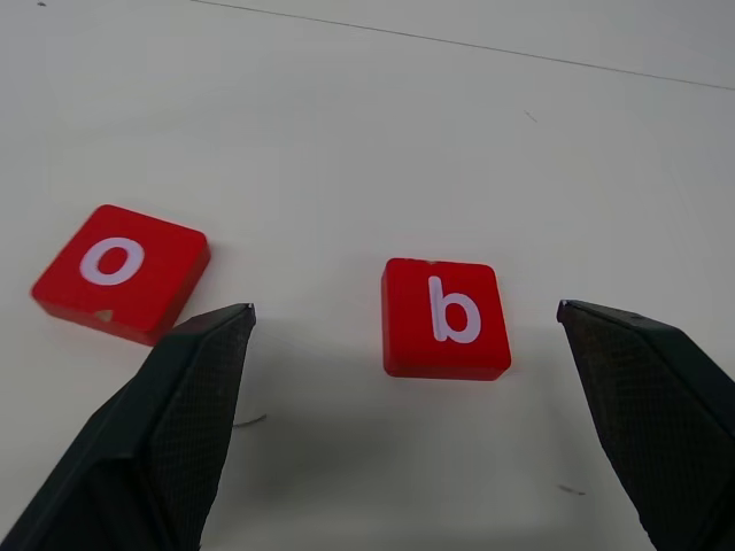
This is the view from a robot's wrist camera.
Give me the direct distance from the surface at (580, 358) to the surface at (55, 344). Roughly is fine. 12 cm
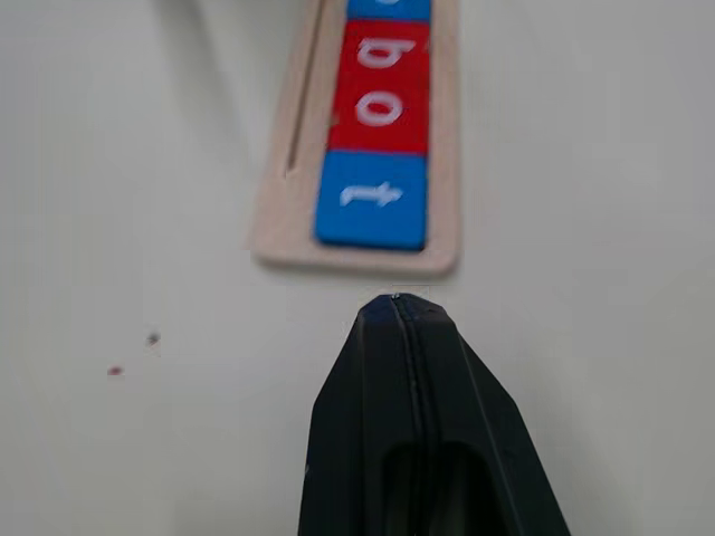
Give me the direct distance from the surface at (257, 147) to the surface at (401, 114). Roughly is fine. 6 cm
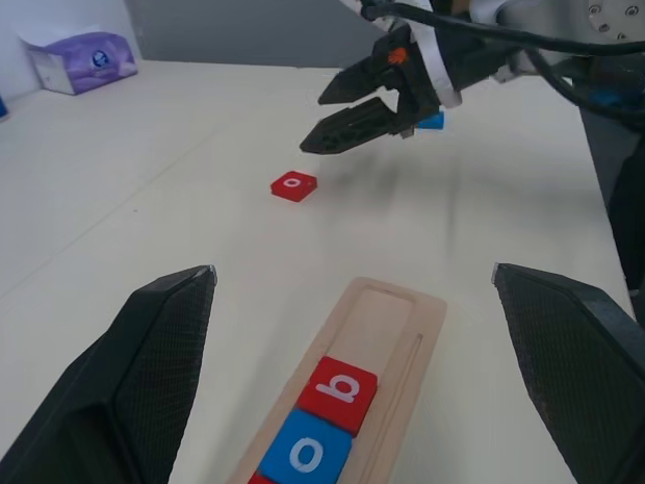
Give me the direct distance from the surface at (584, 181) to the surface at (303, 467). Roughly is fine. 34 cm
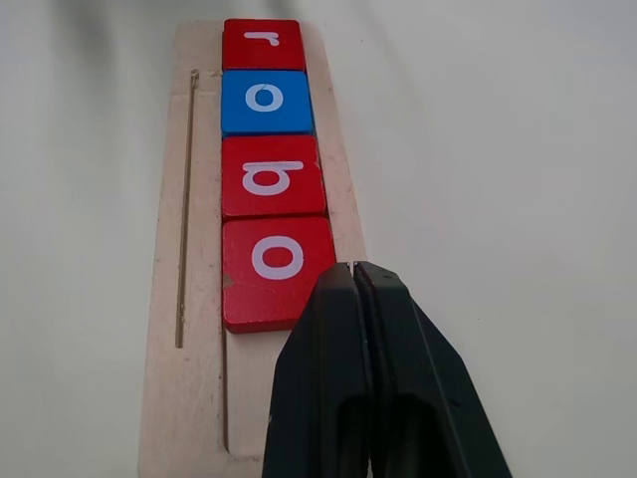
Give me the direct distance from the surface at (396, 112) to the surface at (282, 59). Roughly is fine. 6 cm
